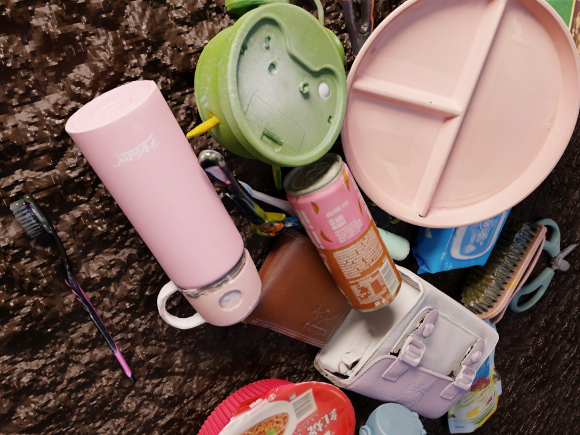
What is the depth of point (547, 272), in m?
0.827
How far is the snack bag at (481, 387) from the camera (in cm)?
79.0
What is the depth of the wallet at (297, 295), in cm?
54.8
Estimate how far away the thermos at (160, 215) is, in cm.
41.8
